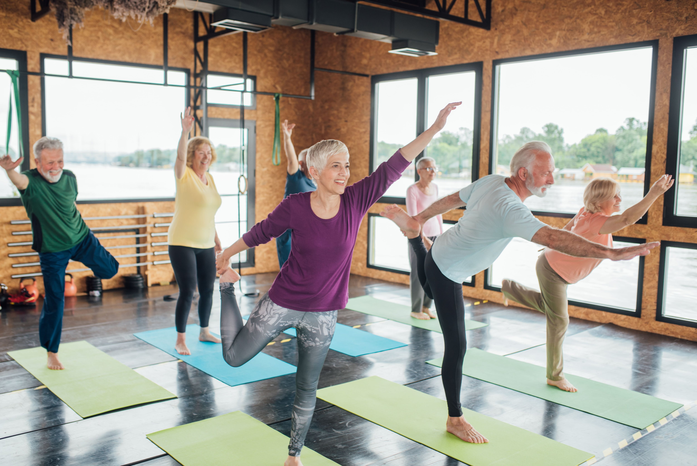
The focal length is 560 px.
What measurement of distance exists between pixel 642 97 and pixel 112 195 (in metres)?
5.51

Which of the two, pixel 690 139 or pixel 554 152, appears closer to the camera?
pixel 690 139

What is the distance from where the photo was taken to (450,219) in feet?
20.9

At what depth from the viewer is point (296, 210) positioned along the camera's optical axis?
222cm

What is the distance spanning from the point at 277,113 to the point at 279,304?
420 cm

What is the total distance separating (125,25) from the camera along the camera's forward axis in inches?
246

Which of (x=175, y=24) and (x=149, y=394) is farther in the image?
(x=175, y=24)

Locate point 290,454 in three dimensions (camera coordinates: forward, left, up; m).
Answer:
(2.41, 0.25, -0.95)

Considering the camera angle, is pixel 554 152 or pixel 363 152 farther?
pixel 363 152

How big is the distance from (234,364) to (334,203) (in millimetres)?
813

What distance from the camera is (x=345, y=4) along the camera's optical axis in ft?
17.4

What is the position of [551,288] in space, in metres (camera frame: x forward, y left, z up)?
(3.39, -1.23, -0.33)

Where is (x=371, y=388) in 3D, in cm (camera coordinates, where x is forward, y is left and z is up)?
(349, -15, -97)

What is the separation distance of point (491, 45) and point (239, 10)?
8.95ft

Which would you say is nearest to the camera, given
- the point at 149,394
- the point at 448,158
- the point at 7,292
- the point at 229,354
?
the point at 229,354

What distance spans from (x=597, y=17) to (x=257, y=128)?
13.8 feet

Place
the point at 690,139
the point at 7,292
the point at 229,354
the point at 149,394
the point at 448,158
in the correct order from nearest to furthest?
the point at 229,354 < the point at 149,394 < the point at 690,139 < the point at 7,292 < the point at 448,158

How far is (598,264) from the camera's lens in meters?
3.35

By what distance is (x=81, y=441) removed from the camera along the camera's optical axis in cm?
273

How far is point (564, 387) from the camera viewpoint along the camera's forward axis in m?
3.51

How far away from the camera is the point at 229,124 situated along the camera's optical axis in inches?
282

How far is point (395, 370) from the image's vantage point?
3830 millimetres

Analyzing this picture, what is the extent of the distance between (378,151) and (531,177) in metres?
4.84
